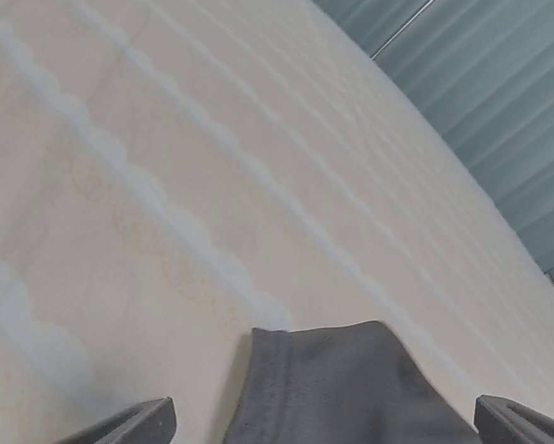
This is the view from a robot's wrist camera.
[request] I'd like to know the distance between the spot at (43, 50) and the spot at (159, 405). [cm] Tell me briefly.
[reply] Approximately 19 centimetres.
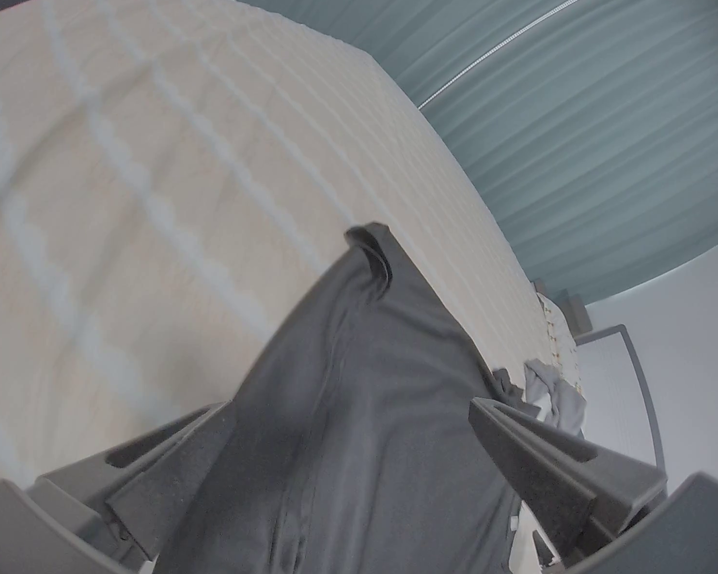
[request] I'd like to know the distance between the spot at (190, 265) and the spot at (418, 175). [cm] Tell me briefly.
[reply] Approximately 47 centimetres.
